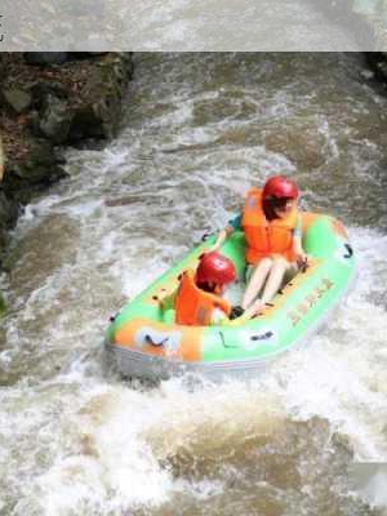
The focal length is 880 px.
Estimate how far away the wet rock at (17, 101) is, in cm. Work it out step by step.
Edge pixels: (4, 98), (32, 98)
Physical span ≈ 31.2 cm
Span in the image = 32 - 4 = 28 px
Depth = focal length · physical span / span in the image = 880 · 31.2 / 28 = 980.6 cm
